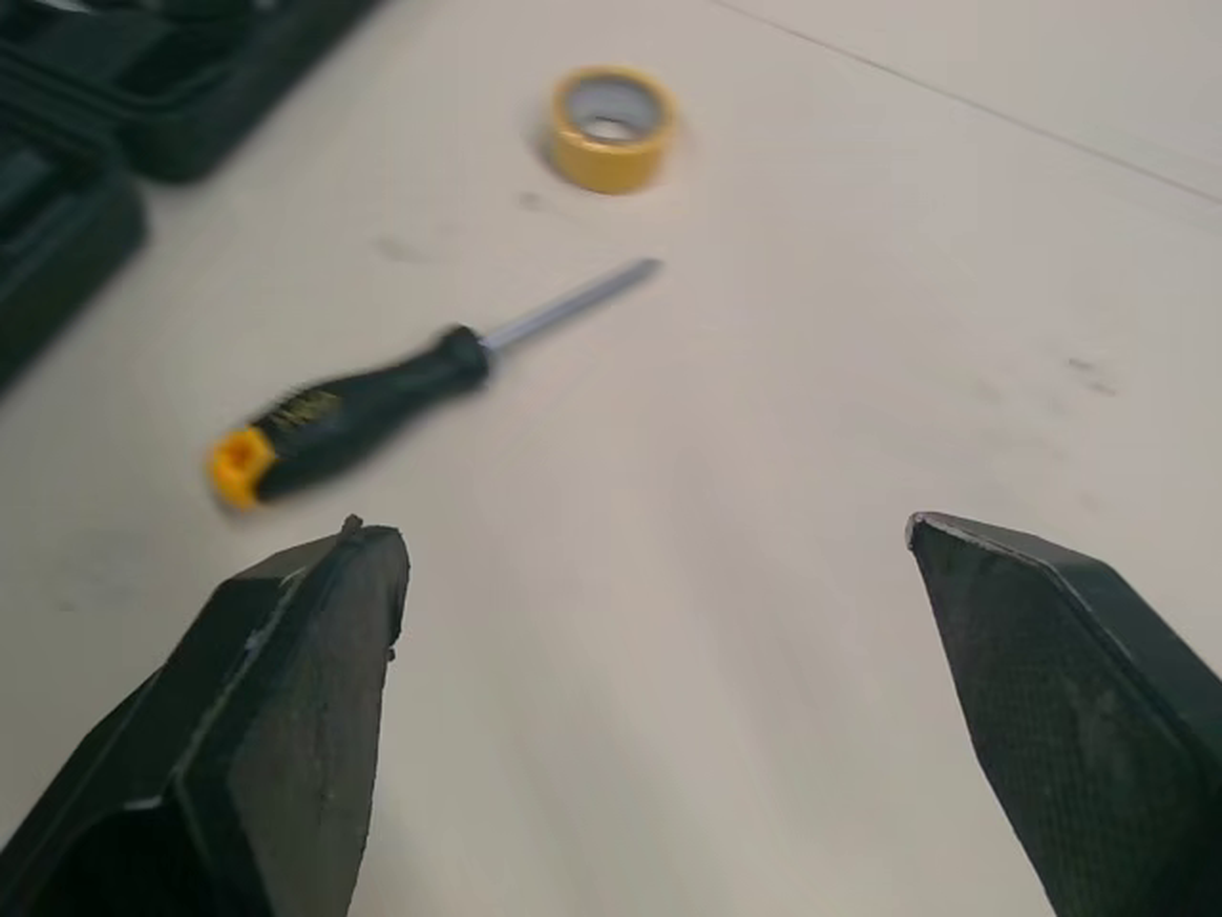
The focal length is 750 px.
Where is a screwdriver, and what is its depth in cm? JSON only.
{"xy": [329, 425], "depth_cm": 19.8}
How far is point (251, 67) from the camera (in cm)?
25.4
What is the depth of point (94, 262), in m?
0.22
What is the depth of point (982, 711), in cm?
8.3
